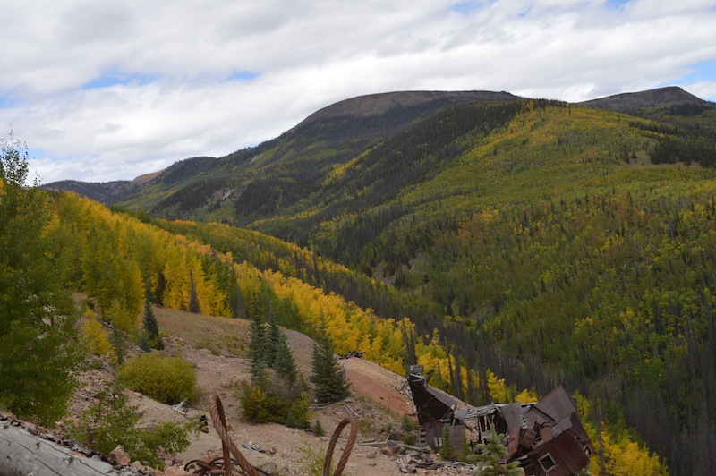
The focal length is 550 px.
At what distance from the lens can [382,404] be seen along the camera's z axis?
131 feet

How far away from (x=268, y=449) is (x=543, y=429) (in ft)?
41.0

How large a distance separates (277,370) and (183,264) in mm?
43180

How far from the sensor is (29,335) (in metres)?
13.4

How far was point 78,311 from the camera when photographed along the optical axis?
49.9 ft

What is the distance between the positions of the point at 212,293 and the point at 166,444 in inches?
2594

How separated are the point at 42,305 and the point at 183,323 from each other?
4231cm

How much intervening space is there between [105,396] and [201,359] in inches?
1254

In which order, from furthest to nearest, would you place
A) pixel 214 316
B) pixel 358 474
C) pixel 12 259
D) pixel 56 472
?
pixel 214 316
pixel 358 474
pixel 12 259
pixel 56 472

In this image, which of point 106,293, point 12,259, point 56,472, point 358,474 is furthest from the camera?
point 106,293

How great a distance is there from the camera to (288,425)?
28828mm

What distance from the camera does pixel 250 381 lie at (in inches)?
1384

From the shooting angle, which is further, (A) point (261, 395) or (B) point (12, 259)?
(A) point (261, 395)

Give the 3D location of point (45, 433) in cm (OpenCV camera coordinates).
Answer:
(-457, 286, 801)

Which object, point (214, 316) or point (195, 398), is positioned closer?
point (195, 398)

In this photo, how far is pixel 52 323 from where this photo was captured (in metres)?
15.1

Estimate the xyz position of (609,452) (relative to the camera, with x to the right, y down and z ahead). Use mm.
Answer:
(34431, 29399, 75188)

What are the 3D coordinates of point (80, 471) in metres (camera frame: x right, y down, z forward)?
(-2.93, 2.46, 5.77)

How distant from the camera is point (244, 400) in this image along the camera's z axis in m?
29.2

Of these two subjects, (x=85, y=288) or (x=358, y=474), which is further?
(x=85, y=288)

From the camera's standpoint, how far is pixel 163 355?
130 feet

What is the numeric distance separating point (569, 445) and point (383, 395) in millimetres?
20438

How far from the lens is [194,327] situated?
55094mm
